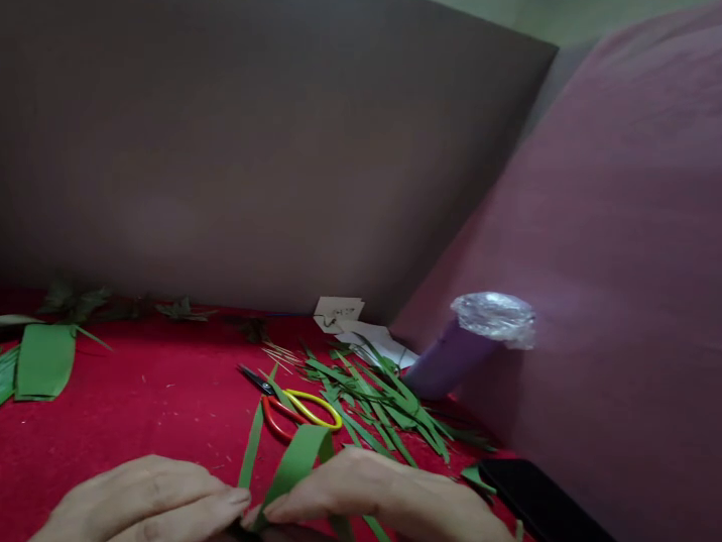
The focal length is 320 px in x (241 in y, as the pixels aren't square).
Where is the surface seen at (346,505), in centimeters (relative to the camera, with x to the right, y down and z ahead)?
(-0.2, 10.3, 9.7)

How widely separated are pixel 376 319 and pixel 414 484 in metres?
0.613

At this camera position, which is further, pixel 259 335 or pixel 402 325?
pixel 402 325

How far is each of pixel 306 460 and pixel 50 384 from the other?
0.342 m

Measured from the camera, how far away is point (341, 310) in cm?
70.3

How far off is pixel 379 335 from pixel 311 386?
25.5 centimetres

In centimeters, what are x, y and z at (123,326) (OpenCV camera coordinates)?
(-36.2, 11.0, 40.4)

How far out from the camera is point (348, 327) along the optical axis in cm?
66.5

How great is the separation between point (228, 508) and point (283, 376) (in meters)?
0.332

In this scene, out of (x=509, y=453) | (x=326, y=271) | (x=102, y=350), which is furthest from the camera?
(x=326, y=271)

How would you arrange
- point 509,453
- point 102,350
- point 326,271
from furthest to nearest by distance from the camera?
point 326,271
point 509,453
point 102,350

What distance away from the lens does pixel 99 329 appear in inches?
14.75

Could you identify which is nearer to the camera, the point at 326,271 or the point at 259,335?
the point at 259,335

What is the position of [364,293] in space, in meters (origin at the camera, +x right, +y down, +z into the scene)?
(0.007, 0.062, 0.710)

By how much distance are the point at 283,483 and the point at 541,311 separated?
470 millimetres

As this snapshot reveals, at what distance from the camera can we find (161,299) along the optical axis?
50.3cm

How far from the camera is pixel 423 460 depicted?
1.247 ft

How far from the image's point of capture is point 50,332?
0.307 m

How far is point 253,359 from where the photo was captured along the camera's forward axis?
446 mm

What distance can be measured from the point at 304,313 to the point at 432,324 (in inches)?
9.48

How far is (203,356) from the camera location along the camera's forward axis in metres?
0.404

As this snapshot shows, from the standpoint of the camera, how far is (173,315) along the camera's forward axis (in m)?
0.476
